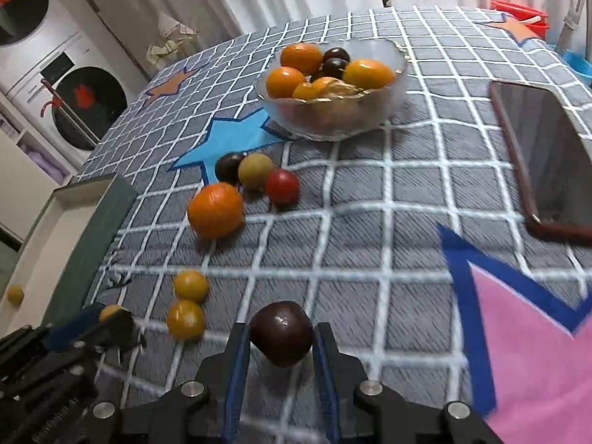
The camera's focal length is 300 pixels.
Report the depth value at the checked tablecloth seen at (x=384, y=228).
It's 0.160 metres away.

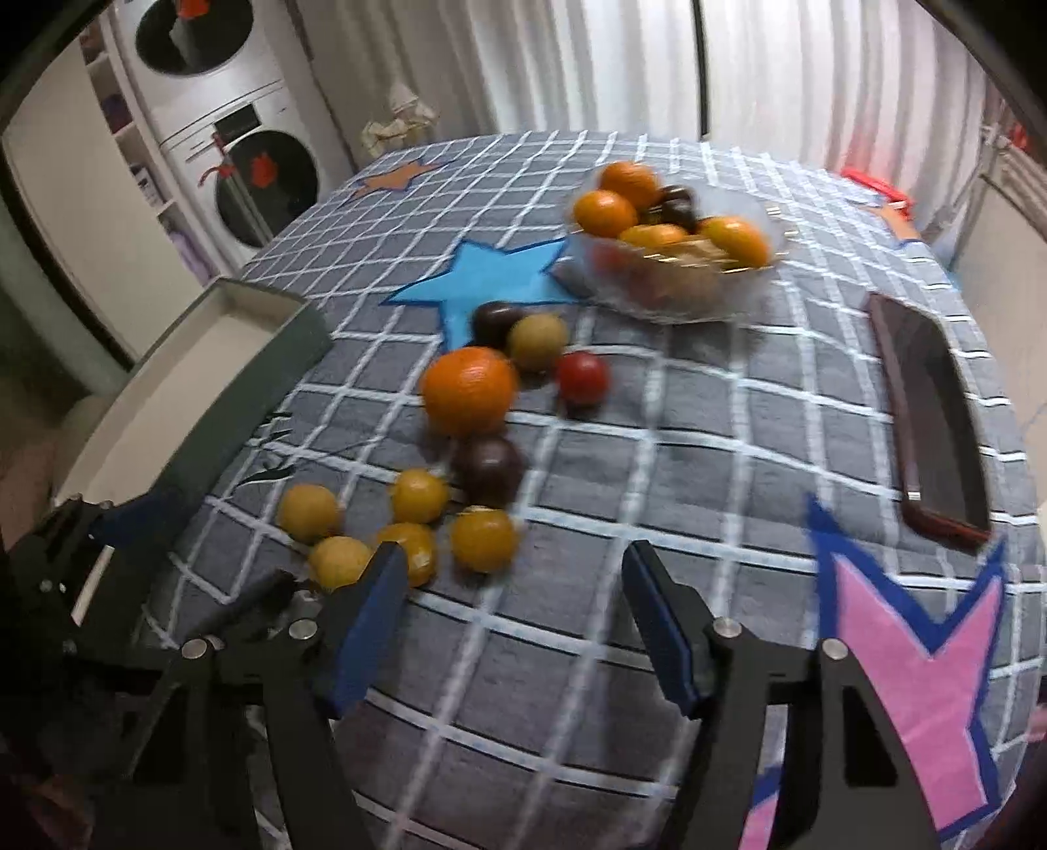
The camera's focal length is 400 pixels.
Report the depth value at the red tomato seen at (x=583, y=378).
It's 0.159 metres away.

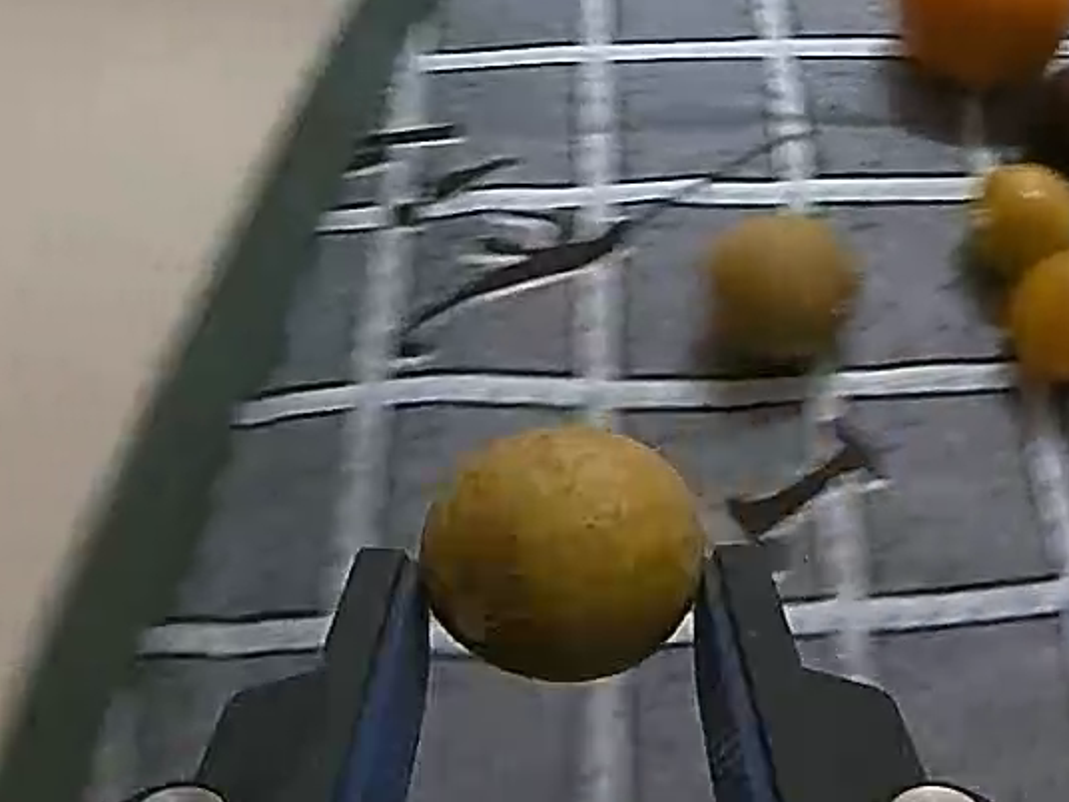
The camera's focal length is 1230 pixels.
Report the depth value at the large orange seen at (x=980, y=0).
It's 0.233 metres away.

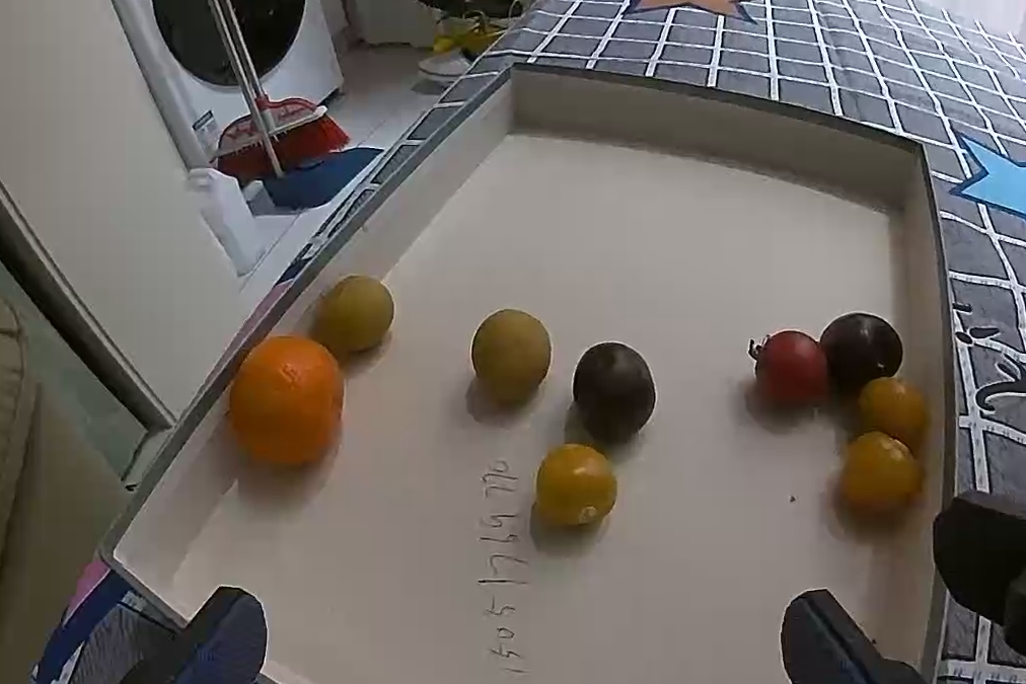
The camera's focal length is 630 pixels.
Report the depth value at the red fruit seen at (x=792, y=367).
It's 0.176 metres away.

